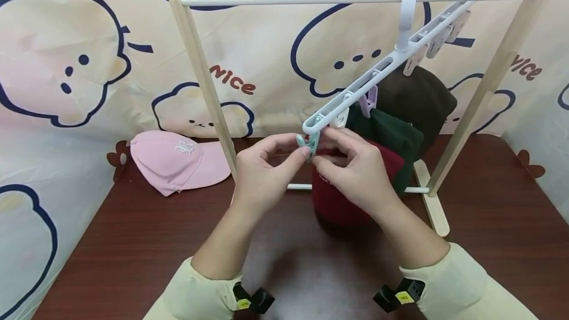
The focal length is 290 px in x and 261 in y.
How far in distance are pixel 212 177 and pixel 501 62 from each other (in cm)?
59.1

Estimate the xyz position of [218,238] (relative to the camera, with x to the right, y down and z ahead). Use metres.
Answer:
(-0.078, 0.103, 0.352)

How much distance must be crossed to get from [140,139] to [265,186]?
43.5 cm

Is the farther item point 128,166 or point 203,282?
point 128,166

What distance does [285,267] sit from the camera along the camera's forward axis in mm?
543

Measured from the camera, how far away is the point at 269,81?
580 millimetres

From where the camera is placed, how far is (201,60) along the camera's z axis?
40.0cm

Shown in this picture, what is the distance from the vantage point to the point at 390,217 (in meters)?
0.338

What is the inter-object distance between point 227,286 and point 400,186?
0.317 metres

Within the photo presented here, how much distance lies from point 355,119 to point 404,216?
0.635 ft

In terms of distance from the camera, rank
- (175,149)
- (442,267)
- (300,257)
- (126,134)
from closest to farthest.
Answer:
(442,267), (300,257), (175,149), (126,134)

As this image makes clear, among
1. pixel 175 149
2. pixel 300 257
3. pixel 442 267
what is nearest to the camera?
pixel 442 267

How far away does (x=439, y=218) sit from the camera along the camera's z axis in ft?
1.883

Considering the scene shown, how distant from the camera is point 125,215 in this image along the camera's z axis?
635 millimetres

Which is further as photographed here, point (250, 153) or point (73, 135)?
point (73, 135)

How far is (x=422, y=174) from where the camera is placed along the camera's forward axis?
653 mm

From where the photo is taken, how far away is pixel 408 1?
0.982 feet

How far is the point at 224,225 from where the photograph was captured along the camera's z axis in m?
0.354

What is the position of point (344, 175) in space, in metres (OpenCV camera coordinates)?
(0.073, 0.021, 0.347)

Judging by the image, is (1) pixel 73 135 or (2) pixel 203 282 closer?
(2) pixel 203 282

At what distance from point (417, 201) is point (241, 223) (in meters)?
0.447

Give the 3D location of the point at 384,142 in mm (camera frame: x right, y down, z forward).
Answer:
(153, -30, 429)

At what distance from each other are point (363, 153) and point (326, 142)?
0.204 ft
